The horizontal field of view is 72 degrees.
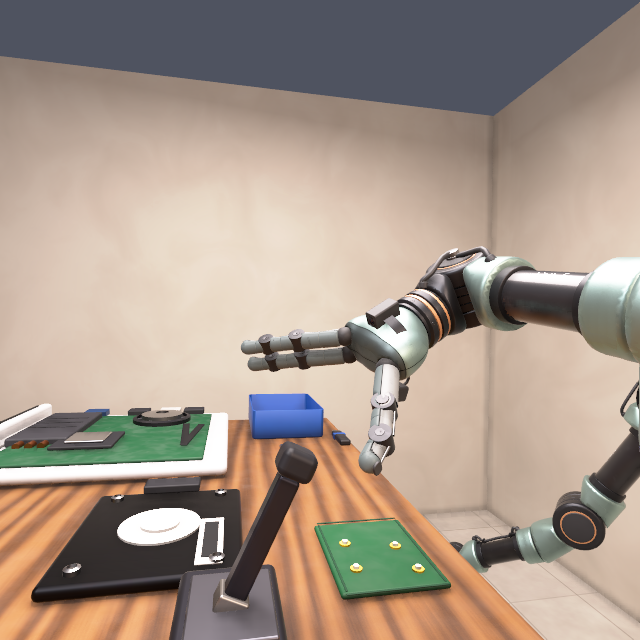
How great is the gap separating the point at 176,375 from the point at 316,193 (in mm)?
1202

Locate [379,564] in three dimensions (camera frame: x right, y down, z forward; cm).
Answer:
(7.8, 32.2, 58.4)

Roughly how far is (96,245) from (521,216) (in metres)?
2.163

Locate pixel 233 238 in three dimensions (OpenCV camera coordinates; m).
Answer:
(-0.449, -0.423, 2.300)

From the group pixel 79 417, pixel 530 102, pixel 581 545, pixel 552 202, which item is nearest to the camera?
pixel 581 545

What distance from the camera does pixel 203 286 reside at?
227.0 centimetres

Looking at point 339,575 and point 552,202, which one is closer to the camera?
point 339,575

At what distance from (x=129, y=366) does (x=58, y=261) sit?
0.605m

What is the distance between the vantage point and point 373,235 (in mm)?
2449

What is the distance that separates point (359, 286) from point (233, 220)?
75.5 centimetres

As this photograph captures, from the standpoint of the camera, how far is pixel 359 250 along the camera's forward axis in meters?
2.433

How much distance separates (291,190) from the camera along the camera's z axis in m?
2.360

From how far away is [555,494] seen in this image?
2046 millimetres

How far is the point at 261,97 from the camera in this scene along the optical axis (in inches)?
91.68

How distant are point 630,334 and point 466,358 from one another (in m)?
2.384

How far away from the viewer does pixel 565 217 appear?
2.018 meters

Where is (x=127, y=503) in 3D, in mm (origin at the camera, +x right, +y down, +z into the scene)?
(-320, 305, 737)

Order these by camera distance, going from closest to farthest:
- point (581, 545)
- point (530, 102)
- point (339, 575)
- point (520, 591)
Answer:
point (339, 575)
point (581, 545)
point (520, 591)
point (530, 102)

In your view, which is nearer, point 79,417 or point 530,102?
point 79,417

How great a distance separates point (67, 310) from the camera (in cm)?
214.4

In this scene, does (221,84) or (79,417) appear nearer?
(79,417)

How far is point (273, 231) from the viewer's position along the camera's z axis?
2.340 metres

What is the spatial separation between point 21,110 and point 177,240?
92.4 centimetres
